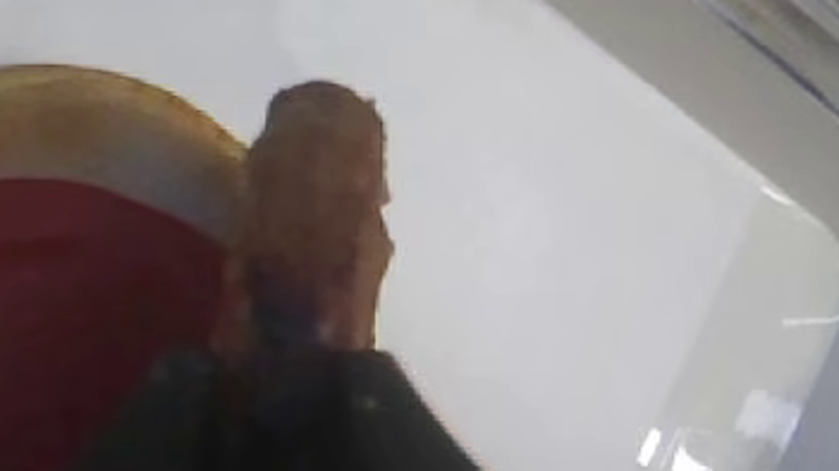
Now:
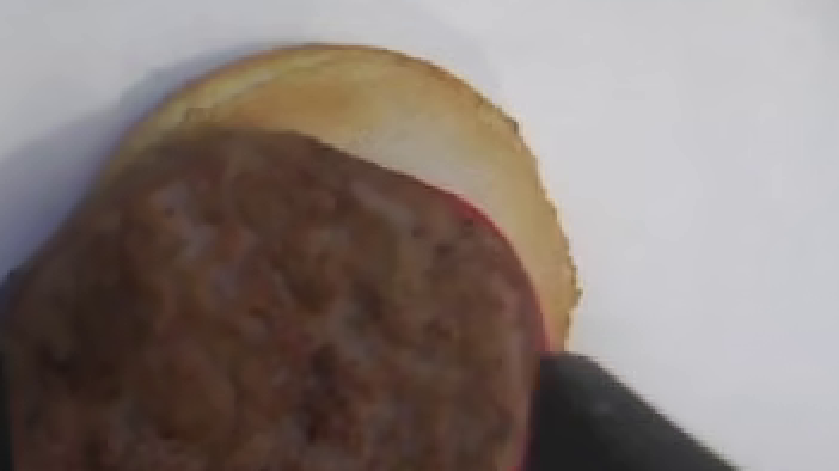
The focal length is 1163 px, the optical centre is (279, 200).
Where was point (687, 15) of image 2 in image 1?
[432, 58]
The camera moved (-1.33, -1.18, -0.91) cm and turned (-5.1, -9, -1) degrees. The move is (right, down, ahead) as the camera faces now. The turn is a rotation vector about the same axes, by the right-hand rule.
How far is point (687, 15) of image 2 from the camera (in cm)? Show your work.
In image 1: (432, 58)
Lens distortion: small
Without the rotation = (432, 58) rotated by (5.1, 9, 1) degrees = (631, -51)
Disparity in y = -51 - 15 = -66 px
Pixels from centre = -51 - 200 = -251 px
Depth = (focal length * move down - pixels from centre * move ahead) / disparity = (1163 * (-1.18) - (-251) * (-0.91)) / (-66) = (-1372.34 - 228.41) / (-66) = -1600.75 / (-66) = 24.3 cm
